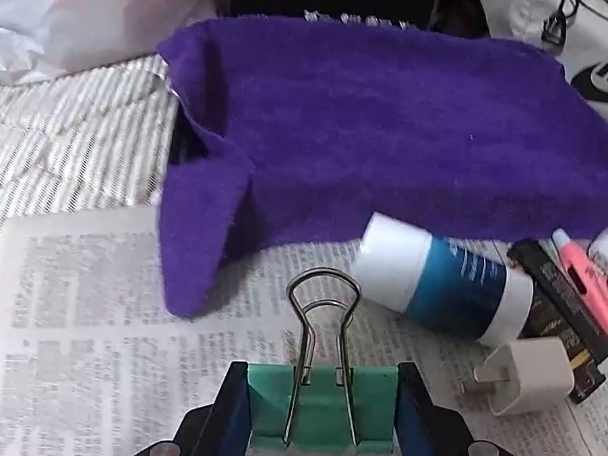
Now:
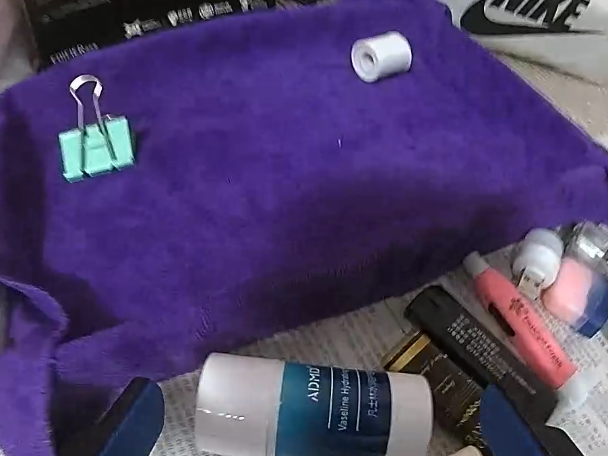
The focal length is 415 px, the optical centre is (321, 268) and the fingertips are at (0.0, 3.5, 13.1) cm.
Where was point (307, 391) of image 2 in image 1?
[448, 251]
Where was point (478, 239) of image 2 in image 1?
[568, 217]
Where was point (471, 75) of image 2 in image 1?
[576, 120]
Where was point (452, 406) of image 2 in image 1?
[537, 320]
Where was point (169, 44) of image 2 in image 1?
[348, 31]
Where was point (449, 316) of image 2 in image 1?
[541, 258]
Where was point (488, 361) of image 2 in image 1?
[566, 298]
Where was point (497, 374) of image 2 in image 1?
[572, 309]
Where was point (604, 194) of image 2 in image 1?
out of view
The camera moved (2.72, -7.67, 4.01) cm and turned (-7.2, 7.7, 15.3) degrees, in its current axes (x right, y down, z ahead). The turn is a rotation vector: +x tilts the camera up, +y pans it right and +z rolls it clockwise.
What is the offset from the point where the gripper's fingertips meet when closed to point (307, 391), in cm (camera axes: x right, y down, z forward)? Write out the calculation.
In image 1: (448, 251)
Lens distortion: small
Corrected for the turn = (448, 251) rotated by (7.2, -7.7, -15.3) degrees = (376, 175)
Disparity in y = 175 − 391 = -216 px
Pixels from centre = 175 − 268 = -93 px
Depth = (focal length × move down − pixels from centre × move ahead) / disparity = (415 × (-7.67) − (-93) × 4.01) / (-216) = (-3183.05 − (-372.93)) / (-216) = -2810.12 / (-216) = 13.0 cm
Right of the camera ≈ -0.5 cm
Down from the camera ≈ 4.0 cm
Offset = (right, down, depth) − fingertips = (-0.5, 4.0, 13.0) − (0.0, 3.5, 13.1) = (-0.5, 0.5, -0.1) cm
Is that point where the fingertips would close? yes
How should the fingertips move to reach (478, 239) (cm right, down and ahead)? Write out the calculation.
In image 1: (568, 217)
Lens distortion: too large to triangulate
Depth by eye ≈ 18.0 cm
Right of the camera ≈ 7.2 cm
Down from the camera ≈ -1.3 cm
Offset = (right, down, depth) − fingertips = (7.2, -1.3, 18.0) − (0.0, 3.5, 13.1) = (7.2, -4.8, 4.9) cm
Is that point where the fingertips would close? no
